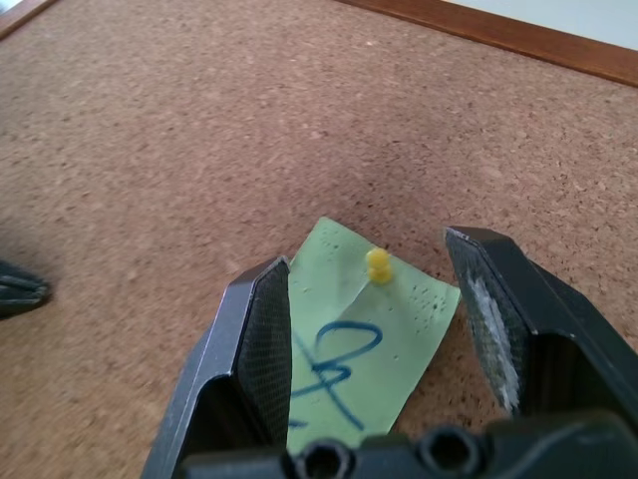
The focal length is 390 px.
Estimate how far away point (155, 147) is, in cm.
17.3
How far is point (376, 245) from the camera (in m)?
0.144
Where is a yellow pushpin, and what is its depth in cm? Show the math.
Location: (379, 264)
Edge pixels: (378, 247), (380, 284)
Span in pixels = √((380 − 378)² + (284 − 247)²) = 37 px
True span ≈ 1.3 cm
Distance from the camera = focal length × true span / span in pixels = 390 × 1.3 / 37 = 13.7 cm
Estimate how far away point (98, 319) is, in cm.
13.6
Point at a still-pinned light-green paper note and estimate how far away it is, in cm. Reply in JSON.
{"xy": [360, 339], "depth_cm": 13.0}
